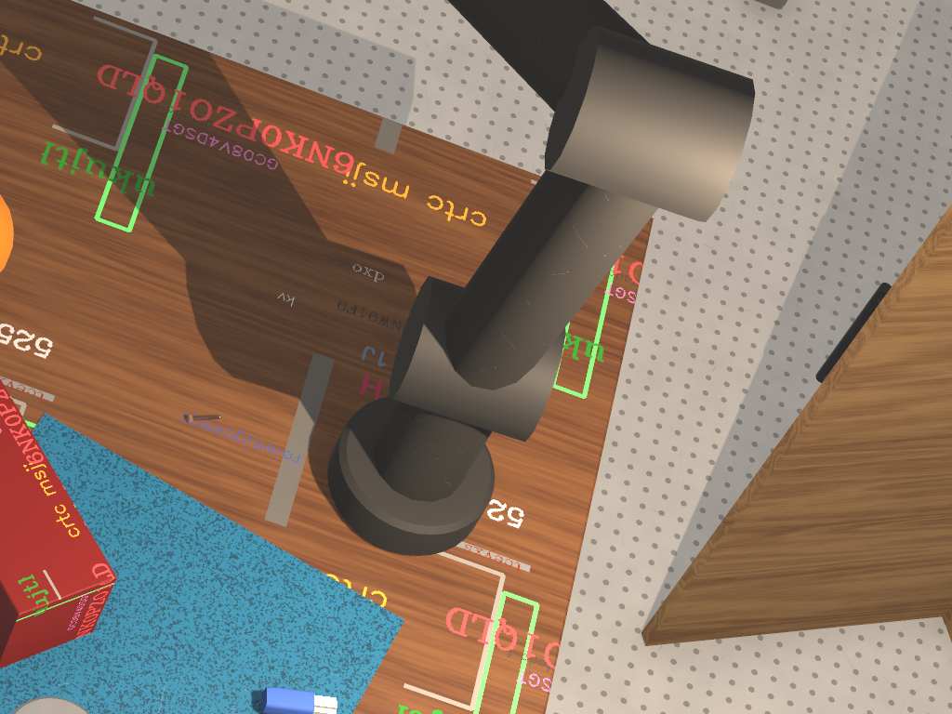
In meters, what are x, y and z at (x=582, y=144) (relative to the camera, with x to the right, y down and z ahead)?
(0.055, -0.109, 1.673)

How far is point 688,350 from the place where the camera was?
319.0 cm

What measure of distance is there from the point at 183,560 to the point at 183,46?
41.7 centimetres

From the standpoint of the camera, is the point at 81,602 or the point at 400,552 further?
the point at 400,552

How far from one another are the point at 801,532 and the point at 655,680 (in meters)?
0.21

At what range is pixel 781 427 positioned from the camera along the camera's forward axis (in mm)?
3173

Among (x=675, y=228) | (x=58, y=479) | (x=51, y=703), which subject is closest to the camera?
(x=51, y=703)

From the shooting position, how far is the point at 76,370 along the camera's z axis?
6.899 feet

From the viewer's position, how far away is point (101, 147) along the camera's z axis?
7.250ft

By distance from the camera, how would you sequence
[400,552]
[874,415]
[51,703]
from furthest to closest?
[874,415], [400,552], [51,703]

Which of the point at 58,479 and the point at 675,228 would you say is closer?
the point at 58,479

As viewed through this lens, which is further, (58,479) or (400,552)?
(400,552)

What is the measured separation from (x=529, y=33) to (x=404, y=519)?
0.42 m

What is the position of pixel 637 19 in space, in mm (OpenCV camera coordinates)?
(169, -353, 3418)

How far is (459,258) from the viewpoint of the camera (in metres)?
2.25

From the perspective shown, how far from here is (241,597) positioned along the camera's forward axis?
2.05 meters

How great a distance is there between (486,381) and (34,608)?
30.1 centimetres

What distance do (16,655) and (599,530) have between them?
1.14 meters

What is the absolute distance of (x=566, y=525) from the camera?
2.16 m

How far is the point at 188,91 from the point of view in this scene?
2.26m

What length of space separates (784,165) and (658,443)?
0.41 m

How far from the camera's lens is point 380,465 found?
6.840 ft

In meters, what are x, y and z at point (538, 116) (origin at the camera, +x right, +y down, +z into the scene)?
(0.064, -0.243, 3.299)
